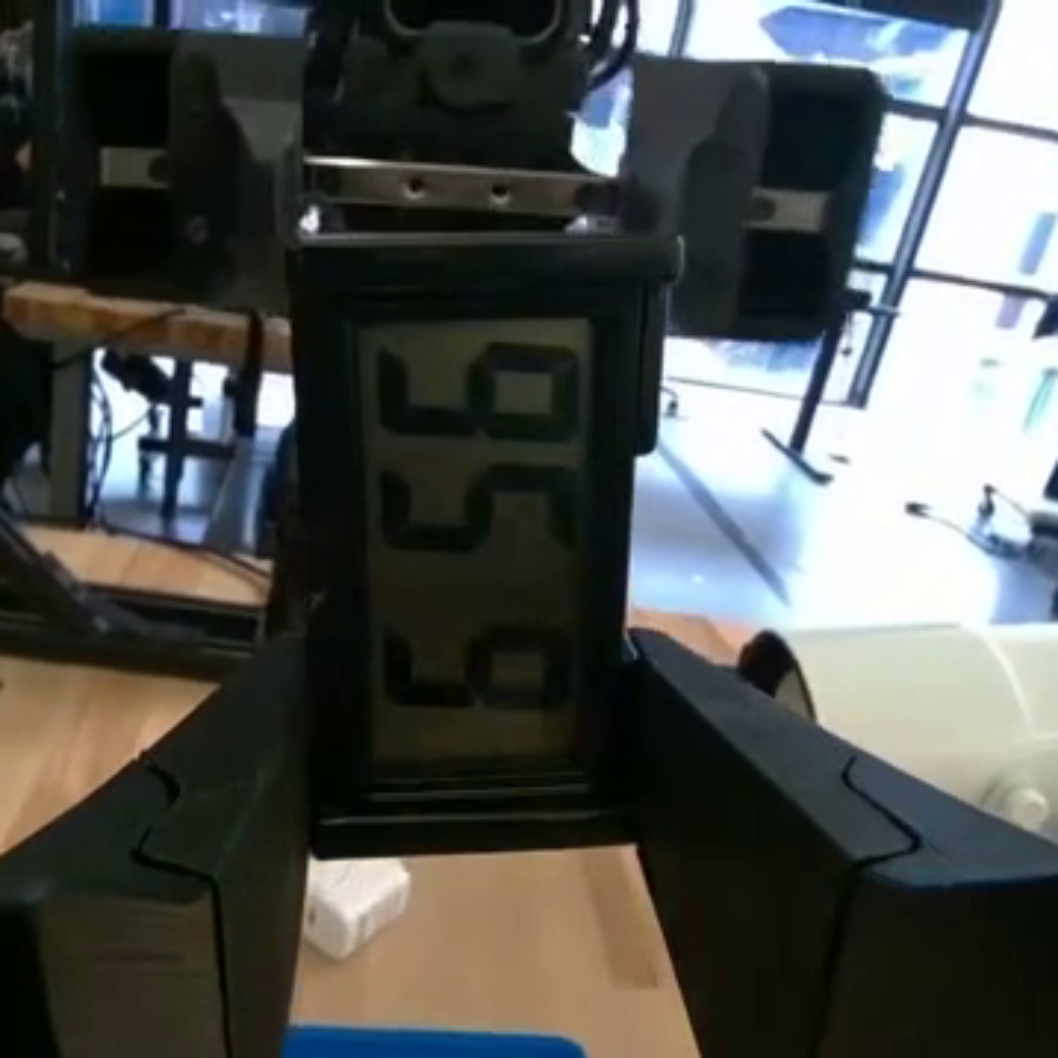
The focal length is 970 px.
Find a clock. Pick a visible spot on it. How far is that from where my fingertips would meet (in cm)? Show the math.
Where the fingertips would meet: at (486, 685), depth ≈ 10.9 cm
Clock: at (473, 337), depth ≈ 8.6 cm
Forward = object depth - fingertip depth = 8.6 - 10.9 = -2.3 cm
Right of the fingertips ≈ -0.3 cm
Down from the fingertips ≈ -3.5 cm
Straight-line distance = √(forward² + right² + down²) = √((-2.3)² + (-0.3)² + (-3.5)²) = 4.2 cm
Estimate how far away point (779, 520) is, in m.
3.487
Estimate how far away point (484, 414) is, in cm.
8.7
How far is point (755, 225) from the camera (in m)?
0.202
